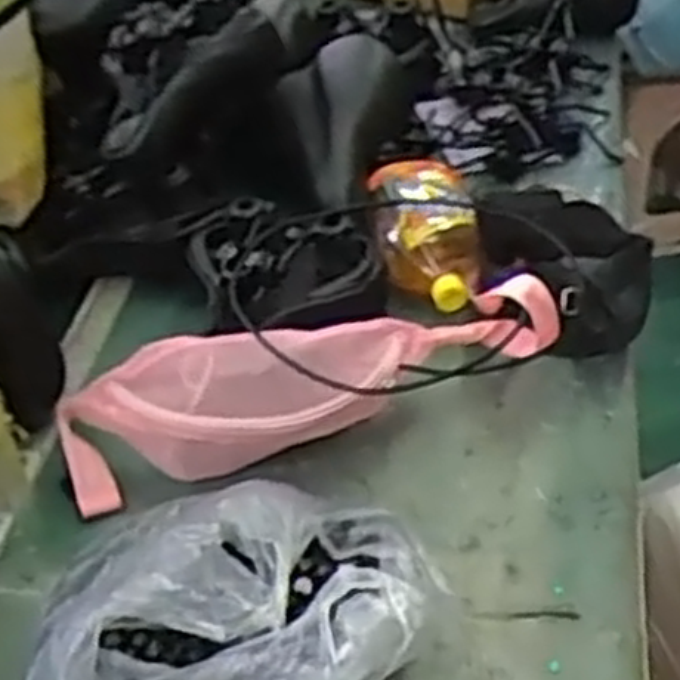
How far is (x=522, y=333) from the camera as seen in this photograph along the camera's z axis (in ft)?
3.215

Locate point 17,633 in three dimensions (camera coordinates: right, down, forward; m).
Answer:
(-0.236, 0.218, 0.866)

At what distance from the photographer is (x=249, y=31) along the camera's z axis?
1.252 metres

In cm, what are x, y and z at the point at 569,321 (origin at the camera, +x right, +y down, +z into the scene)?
(20.5, -1.7, 101.7)

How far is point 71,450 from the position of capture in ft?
3.201

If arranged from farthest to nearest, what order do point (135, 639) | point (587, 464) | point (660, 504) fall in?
point (660, 504), point (587, 464), point (135, 639)

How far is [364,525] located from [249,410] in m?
0.142

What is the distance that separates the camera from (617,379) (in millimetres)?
1025

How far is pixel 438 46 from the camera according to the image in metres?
1.498

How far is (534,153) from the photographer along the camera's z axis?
132.3cm

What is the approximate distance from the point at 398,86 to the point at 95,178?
388 mm

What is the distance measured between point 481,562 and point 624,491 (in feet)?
0.484

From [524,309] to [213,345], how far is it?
25.9 centimetres

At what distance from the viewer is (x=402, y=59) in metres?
1.421

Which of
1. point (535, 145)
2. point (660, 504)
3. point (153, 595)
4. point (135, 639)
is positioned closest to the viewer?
point (153, 595)

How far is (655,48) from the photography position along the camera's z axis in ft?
6.381

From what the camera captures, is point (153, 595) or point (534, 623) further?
point (534, 623)

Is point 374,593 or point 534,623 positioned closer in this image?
point 374,593

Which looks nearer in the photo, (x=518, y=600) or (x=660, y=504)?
(x=518, y=600)

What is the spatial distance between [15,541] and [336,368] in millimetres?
290

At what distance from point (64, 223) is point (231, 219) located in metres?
0.160

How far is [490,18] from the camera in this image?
159.0 cm

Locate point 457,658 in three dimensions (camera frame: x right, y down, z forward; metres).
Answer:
(0.082, 0.226, 0.794)
